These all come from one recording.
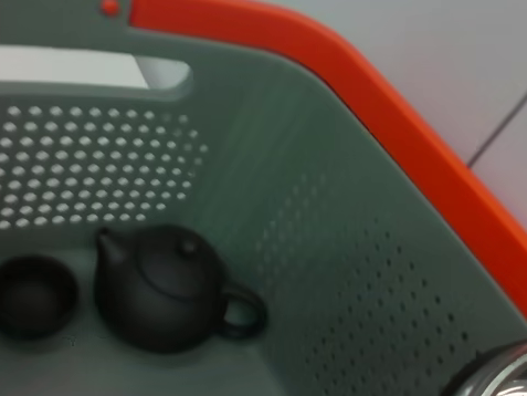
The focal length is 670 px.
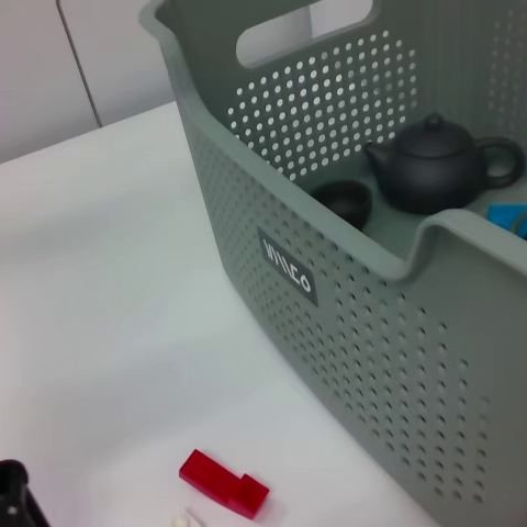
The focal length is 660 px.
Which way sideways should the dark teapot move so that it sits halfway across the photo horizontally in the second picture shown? left
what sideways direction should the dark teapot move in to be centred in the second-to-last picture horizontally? right
